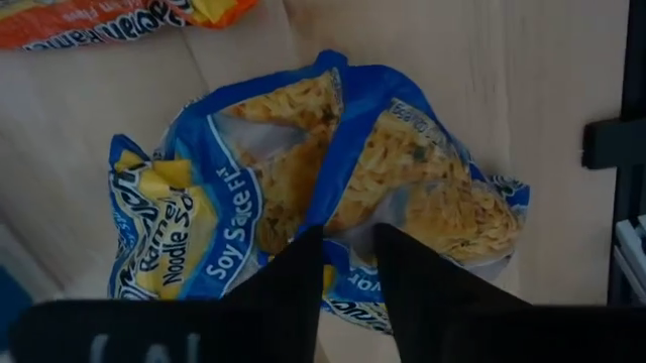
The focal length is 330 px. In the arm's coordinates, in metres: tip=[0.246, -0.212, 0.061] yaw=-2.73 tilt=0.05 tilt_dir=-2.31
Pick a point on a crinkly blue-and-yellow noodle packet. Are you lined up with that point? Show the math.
Crinkly blue-and-yellow noodle packet: pixel (302, 192)
Where the gripper would land: (355, 241)
Offset right in the picture: about -0.018 m
Offset up in the picture: about 0.011 m
Picture right, in the arm's axes = (cos(yaw), sin(yaw)) = (cos(-2.73), sin(-2.73)) = (-0.916, -0.400)
Picture up, in the arm's axes = (-sin(yaw), cos(yaw)) = (0.400, -0.916)
Move = offset right * picture right + offset up * picture up = -0.018 * (-0.916, -0.400) + 0.011 * (0.400, -0.916) = (0.021, -0.003) m
Goal = tip + move = (0.246, -0.212) + (0.021, -0.003) = (0.267, -0.215) m
Length of the move = sqrt(0.021^2 + (-0.003)^2) = 0.021 m
Lined up (within 0.02 m)? 0.021 >= 0.02, so no
